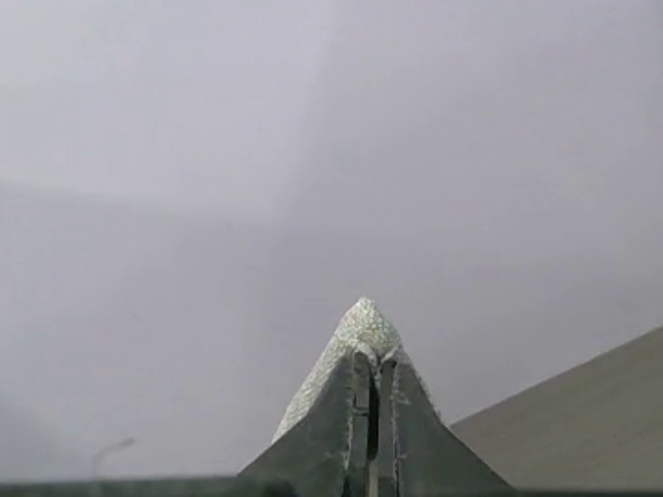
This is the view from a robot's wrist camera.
Which is nearest the camera out of point 206,422 and point 403,132?
Pretty sure it's point 403,132.
Does the camera see point 601,437 from a shorter distance than point 300,365?
Yes
What's the depth to point 311,242, in inches?
35.8 inches from the camera.
Estimate the distance between the camera and point 640,349. (Unit: inches)
Point 640,349 sits about 35.3 inches away.
I want to know how far point 232,389 is from the camera. (Unit: inches)
Estimated at 40.1 inches.
